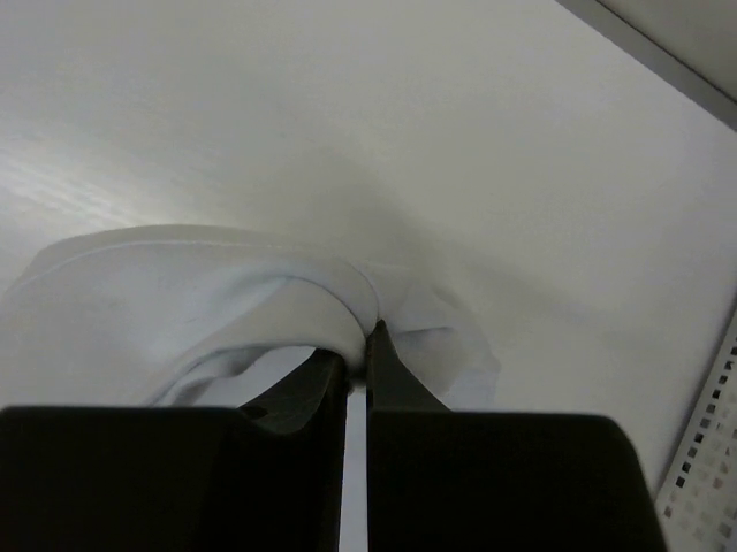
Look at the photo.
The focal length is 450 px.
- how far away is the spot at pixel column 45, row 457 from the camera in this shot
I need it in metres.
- ~0.032 meters
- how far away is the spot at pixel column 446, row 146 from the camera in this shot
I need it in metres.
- ~0.268 meters
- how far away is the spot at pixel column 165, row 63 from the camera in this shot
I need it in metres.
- ~0.227 meters
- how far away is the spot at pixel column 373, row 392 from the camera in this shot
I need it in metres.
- ~0.087 meters
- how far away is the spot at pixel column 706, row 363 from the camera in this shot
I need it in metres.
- ~0.322 meters
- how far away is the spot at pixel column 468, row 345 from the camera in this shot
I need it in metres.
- ~0.271 meters
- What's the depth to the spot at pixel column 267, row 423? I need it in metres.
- ~0.069 meters
